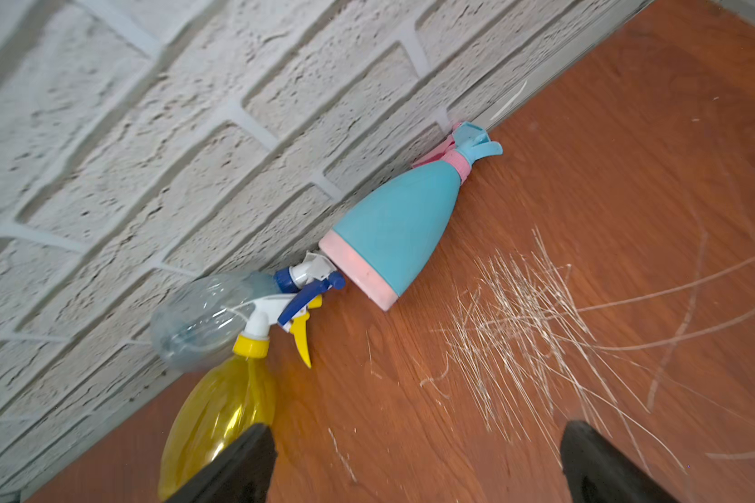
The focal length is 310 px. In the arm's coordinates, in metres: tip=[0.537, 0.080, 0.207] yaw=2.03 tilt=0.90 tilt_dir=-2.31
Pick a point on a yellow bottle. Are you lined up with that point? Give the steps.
Yellow bottle: at (231, 401)
Going straight down, the gripper lands at: (516, 407)
Gap right in the picture: about -0.259 m
Gap up in the picture: about 0.001 m
Picture right, in the arm's axes = (cos(yaw), sin(yaw)) = (cos(2.03), sin(2.03)) = (-0.443, 0.896)
Picture up, in the arm's axes = (-sin(yaw), cos(yaw)) = (-0.896, -0.443)
Move = gap right * picture right + gap up * picture up = -0.259 * (-0.443, 0.896) + 0.001 * (-0.896, -0.443) = (0.114, -0.233) m
Target = tip + move = (0.537, 0.080) + (0.114, -0.233) = (0.651, -0.153) m
Length of the move = sqrt(0.114^2 + (-0.233)^2) = 0.259 m
Lined up (within 0.02 m)? 0.259 >= 0.02, so no
